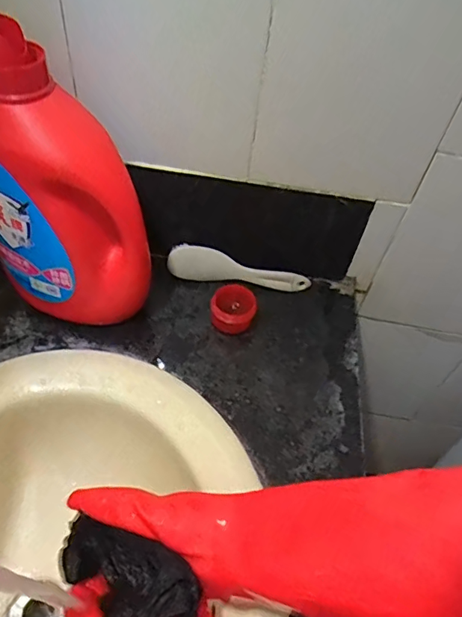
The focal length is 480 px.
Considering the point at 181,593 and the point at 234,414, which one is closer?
the point at 181,593

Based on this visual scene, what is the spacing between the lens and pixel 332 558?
1.036 ft

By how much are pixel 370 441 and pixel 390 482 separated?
84.0 centimetres

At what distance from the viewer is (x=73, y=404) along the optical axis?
1.765 ft

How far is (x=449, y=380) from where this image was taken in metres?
0.890

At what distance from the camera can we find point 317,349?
0.625m

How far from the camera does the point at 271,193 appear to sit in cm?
59.9

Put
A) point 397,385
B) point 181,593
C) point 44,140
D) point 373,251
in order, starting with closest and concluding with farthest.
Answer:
point 181,593 → point 44,140 → point 373,251 → point 397,385

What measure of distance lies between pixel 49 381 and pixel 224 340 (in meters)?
0.213

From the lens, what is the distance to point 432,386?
91.8 cm

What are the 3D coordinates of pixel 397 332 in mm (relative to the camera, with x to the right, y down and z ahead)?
(278, 40, 809)

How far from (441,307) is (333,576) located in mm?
524

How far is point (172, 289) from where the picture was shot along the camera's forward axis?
2.179 feet

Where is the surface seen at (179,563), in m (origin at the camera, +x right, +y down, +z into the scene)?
(-0.039, 0.191, 0.363)

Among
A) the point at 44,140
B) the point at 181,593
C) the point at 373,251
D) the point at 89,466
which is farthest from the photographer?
the point at 373,251

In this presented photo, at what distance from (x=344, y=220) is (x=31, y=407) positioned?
1.413 ft

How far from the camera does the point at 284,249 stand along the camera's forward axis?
26.50 inches

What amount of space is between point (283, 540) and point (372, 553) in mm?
61

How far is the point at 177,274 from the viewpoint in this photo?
662 mm

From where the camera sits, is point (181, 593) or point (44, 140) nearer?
point (181, 593)

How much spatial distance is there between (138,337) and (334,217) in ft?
0.950

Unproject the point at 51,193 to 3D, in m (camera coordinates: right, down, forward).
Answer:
(-0.175, -0.112, 0.471)

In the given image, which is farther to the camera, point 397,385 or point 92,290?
point 397,385
